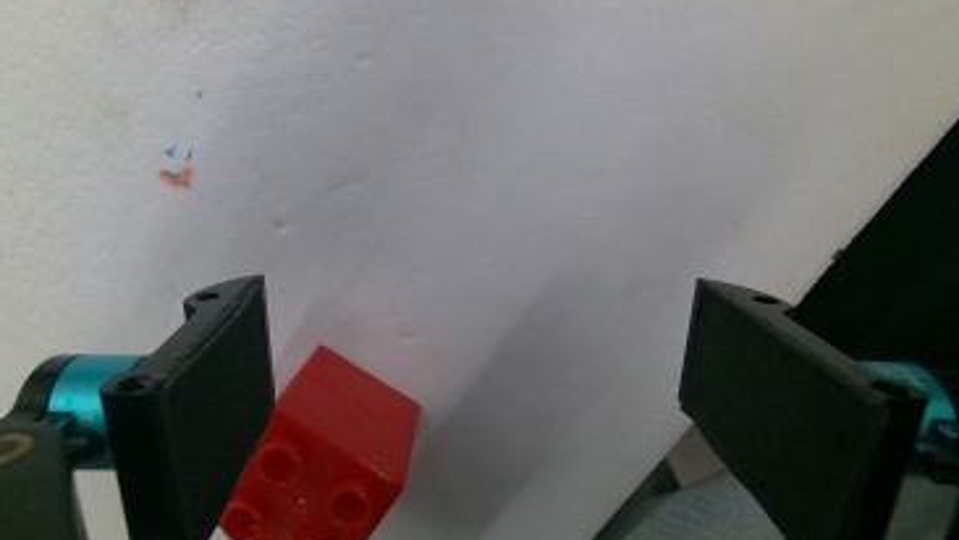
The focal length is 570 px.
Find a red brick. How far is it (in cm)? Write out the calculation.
Position in the image: (323, 481)
Opposite edges: (265, 435), (390, 508)
Span in the image = √((390 − 265)² + (508 − 435)²) = 145 px
Actual span ≈ 2.8 cm
Distance from the camera = focal length × actual span / span in the image = 570 × 2.8 / 145 = 11.0 cm
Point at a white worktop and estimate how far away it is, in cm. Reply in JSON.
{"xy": [522, 166], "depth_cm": 13.2}
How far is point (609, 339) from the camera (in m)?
0.139
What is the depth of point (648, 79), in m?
0.126
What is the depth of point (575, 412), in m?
0.144
